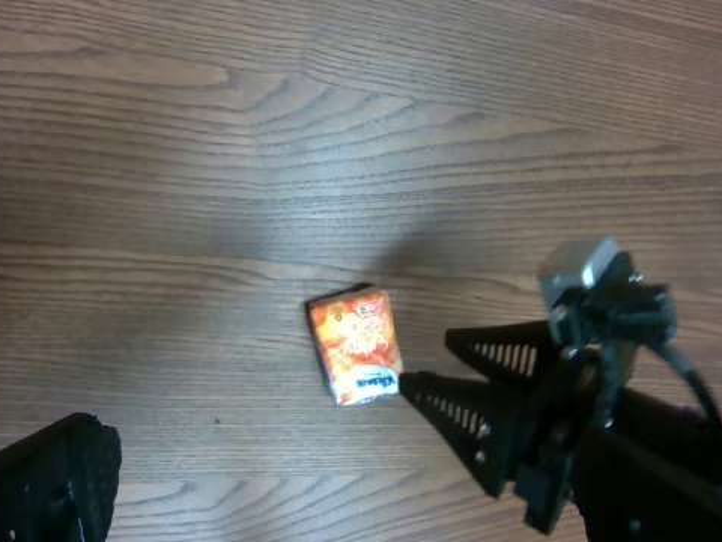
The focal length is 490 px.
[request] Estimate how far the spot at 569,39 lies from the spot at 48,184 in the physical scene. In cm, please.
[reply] 37.9
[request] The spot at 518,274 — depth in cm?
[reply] 39.2
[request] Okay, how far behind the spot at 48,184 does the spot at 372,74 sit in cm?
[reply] 4.7
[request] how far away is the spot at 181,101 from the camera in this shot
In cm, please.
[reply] 30.3
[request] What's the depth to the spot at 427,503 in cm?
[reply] 40.0
